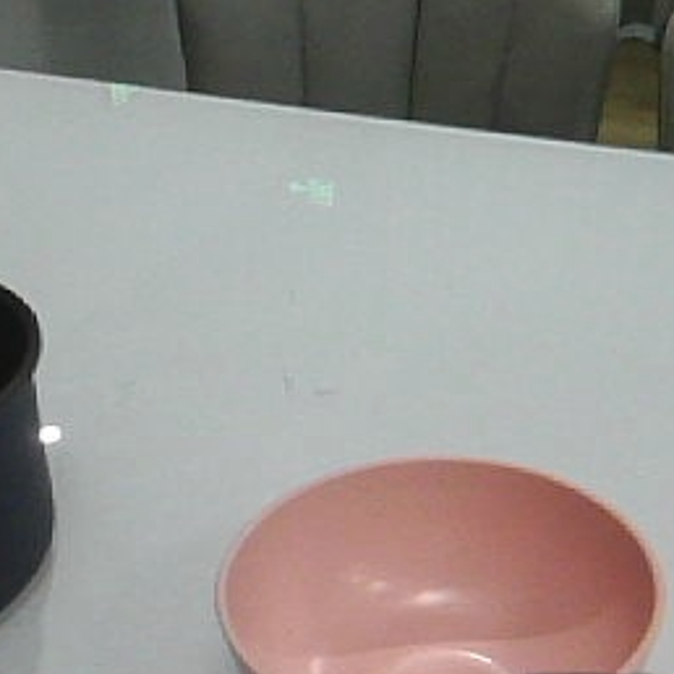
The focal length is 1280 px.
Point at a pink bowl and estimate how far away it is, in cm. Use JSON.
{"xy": [432, 573], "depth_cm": 44.6}
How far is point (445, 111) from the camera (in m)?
1.348
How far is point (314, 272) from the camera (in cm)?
71.6
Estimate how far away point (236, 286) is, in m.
0.698
